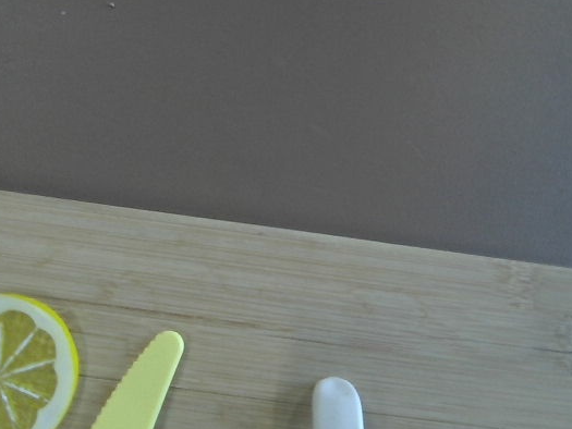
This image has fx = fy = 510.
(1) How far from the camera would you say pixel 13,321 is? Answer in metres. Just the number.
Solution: 0.178
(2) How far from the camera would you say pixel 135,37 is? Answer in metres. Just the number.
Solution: 0.230
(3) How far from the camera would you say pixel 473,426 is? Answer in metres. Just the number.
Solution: 0.189
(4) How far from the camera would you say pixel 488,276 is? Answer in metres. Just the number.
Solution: 0.203
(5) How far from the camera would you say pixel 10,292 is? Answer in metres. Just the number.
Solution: 0.184
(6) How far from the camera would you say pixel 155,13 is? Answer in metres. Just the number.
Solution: 0.234
